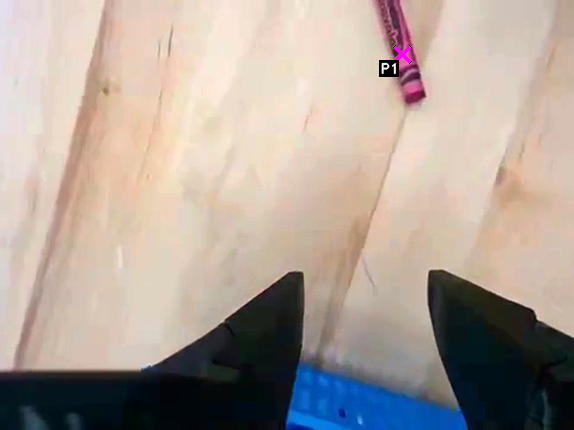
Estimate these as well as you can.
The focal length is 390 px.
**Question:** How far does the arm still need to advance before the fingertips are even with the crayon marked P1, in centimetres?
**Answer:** around 7.7 cm

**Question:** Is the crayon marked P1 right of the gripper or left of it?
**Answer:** right

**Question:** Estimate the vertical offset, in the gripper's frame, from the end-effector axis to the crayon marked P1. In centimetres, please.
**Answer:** up 6.5 cm

